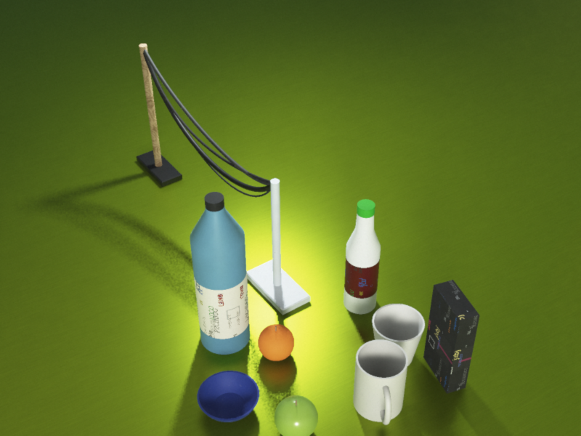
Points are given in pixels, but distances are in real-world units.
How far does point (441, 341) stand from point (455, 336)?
0.062 m

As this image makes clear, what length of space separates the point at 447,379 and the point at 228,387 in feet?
1.184

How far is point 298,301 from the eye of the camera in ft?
4.962

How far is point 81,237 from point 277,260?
439 millimetres

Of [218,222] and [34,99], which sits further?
[34,99]

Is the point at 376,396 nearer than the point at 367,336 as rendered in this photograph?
Yes

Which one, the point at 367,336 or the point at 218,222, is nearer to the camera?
the point at 218,222

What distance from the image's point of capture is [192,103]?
81.88 inches

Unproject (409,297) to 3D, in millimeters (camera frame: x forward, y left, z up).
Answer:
(1539, -223, -149)

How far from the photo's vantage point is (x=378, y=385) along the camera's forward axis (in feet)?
4.154

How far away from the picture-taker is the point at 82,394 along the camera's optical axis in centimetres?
136.7

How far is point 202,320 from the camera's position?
55.20 inches

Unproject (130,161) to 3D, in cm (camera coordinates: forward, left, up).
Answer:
(188.5, 36.6, 12.9)

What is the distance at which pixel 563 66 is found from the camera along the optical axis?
87.18 inches

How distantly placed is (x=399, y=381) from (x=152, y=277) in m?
0.554

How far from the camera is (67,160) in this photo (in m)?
1.889

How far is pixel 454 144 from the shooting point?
192.9cm

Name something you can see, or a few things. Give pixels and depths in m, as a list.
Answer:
- bottle (362, 262): 1.427 m
- bowl (228, 396): 1.358 m
